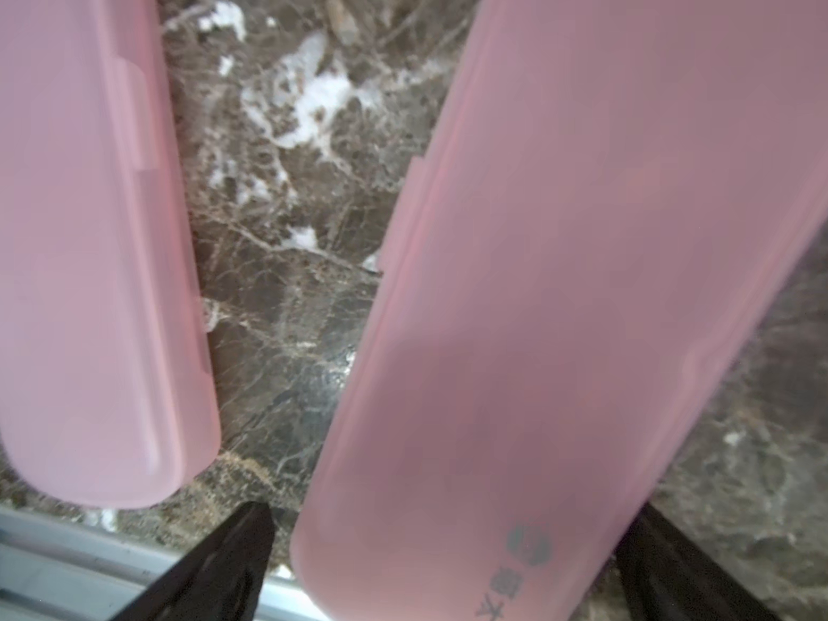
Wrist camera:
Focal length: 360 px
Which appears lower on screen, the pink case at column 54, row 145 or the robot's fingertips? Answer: the robot's fingertips
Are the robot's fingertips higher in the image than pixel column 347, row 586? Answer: yes
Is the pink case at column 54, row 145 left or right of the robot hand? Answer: left
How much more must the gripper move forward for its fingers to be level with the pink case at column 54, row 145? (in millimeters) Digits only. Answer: 41
